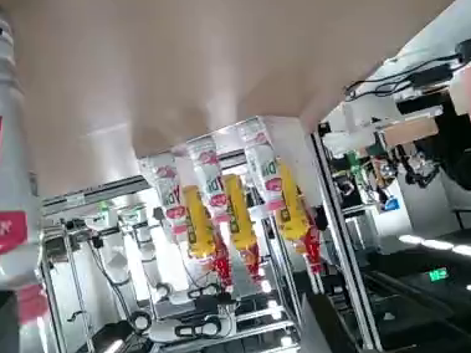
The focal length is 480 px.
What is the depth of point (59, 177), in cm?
112.5
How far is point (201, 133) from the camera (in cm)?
105.7
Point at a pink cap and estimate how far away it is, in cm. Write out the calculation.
Position in the image: (32, 303)
Edges: (25, 288), (36, 318)
Span in the image = sqrt((36 - 25)^2 + (318 - 288)^2) = 32 px
Real span ≈ 2.0 cm
Depth = focal length * real span / span in the image = 480 * 2.0 / 32 = 30.0 cm
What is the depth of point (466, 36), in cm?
82.8
